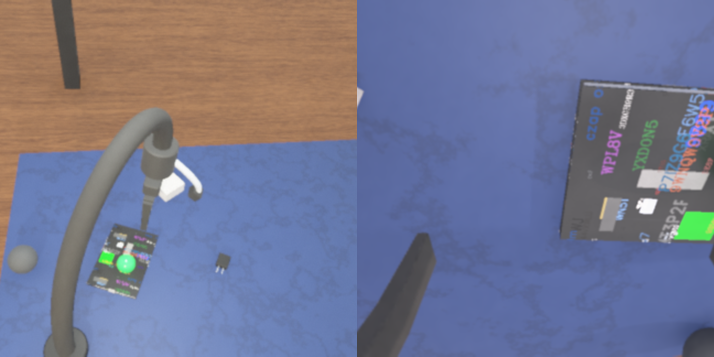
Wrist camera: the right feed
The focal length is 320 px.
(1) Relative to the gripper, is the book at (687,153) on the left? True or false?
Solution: false
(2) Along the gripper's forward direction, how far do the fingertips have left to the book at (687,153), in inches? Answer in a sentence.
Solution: Counting only the direction the gripper points, the book at (687,153) is ahead of the jaw tips by 3 in.
